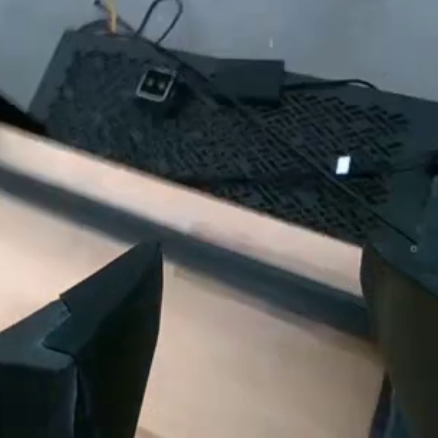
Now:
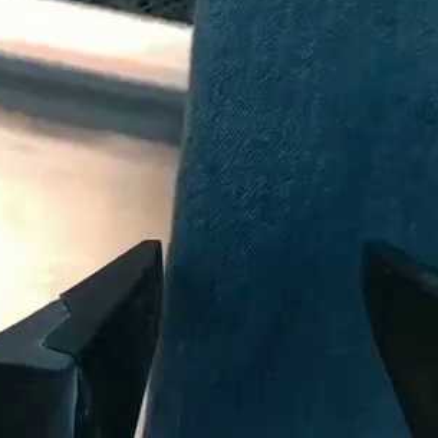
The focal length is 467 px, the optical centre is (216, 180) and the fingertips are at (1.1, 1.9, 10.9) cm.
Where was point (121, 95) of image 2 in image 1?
[328, 295]
